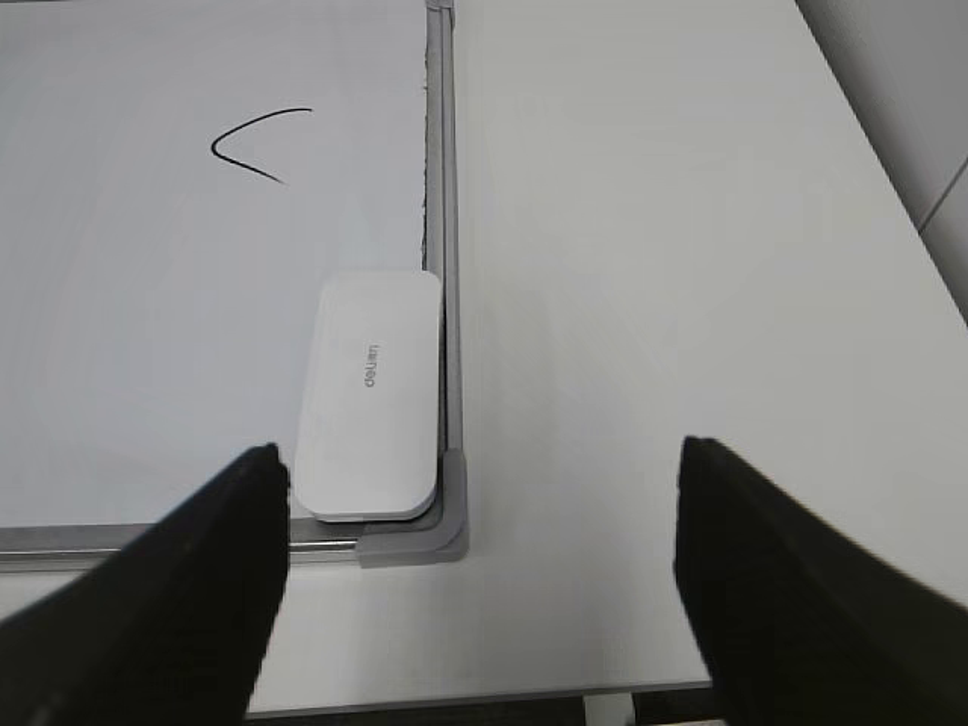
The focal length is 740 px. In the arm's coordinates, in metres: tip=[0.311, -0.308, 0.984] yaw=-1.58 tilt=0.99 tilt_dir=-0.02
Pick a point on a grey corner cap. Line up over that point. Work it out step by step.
Grey corner cap: pixel (430, 524)
Where the gripper would land: (463, 679)
Gap right in the image: about -0.015 m
Gap up in the image: about 0.058 m
Image right, in the arm's axes = (cos(yaw), sin(yaw)) = (cos(-1.58), sin(-1.58)) = (-0.009, -1.000)
Image up, in the arm's axes = (-sin(yaw), cos(yaw)) = (1.000, -0.009)
Move = gap right * image right + gap up * image up = -0.015 * (-0.009, -1.000) + 0.058 * (1.000, -0.009) = (0.058, 0.014) m
New position = tip + move = (0.311, -0.308) + (0.058, 0.014) = (0.369, -0.294) m
Length of the move = sqrt(0.058^2 + 0.014^2) = 0.060 m
Lined up already (within 0.02 m)? 0.060 >= 0.02, so no
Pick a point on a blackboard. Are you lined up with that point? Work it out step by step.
Blackboard: pixel (150, 304)
Where the gripper would land: (463, 679)
Gap right in the image: about -0.166 m
Gap up in the image: about 0.186 m
Image right, in the arm's axes = (cos(yaw), sin(yaw)) = (cos(-1.58), sin(-1.58)) = (-0.009, -1.000)
Image up, in the arm's axes = (-sin(yaw), cos(yaw)) = (1.000, -0.009)
Move = gap right * image right + gap up * image up = -0.166 * (-0.009, -1.000) + 0.186 * (1.000, -0.009) = (0.187, 0.164) m
New position = tip + move = (0.311, -0.308) + (0.187, 0.164) = (0.498, -0.144) m
Length of the move = sqrt(0.187^2 + 0.164^2) = 0.249 m
Lined up (within 0.02 m)? 0.249 >= 0.02, so no
